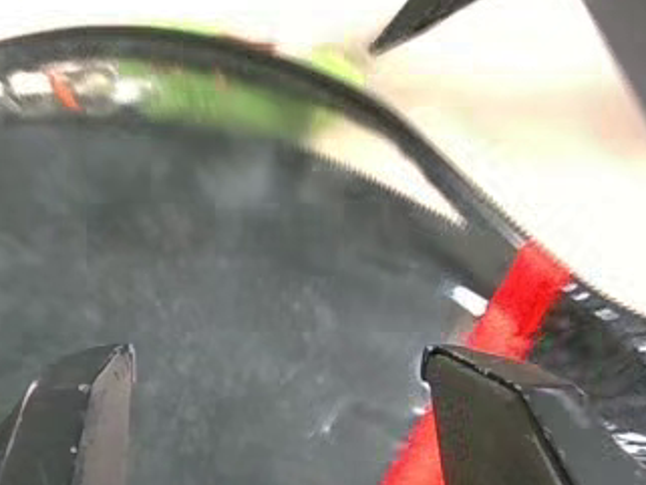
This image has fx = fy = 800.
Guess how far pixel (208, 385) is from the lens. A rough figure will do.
That's 16 centimeters.

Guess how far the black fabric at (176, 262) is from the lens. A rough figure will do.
That's 19 centimeters.

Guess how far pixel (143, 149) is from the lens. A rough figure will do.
That's 21 centimeters.

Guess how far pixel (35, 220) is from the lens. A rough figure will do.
That's 19 centimeters.

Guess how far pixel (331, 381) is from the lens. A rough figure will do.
That's 17 centimeters.

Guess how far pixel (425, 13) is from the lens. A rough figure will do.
That's 24 centimeters.

